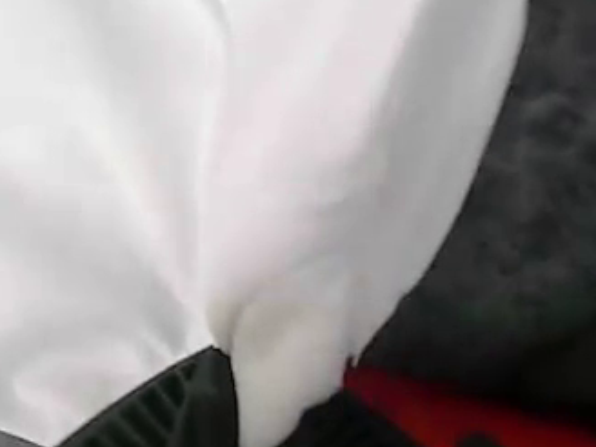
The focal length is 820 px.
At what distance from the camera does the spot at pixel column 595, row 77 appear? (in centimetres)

It's about 11.6 cm away.

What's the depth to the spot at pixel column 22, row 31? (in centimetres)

Around 12.4 cm.

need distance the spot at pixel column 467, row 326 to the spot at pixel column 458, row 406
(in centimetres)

Best guess: 1.5 cm.

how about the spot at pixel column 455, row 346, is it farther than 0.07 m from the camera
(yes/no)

yes

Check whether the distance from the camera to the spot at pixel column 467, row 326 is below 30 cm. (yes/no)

yes

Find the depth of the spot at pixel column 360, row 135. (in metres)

Around 0.114 m.

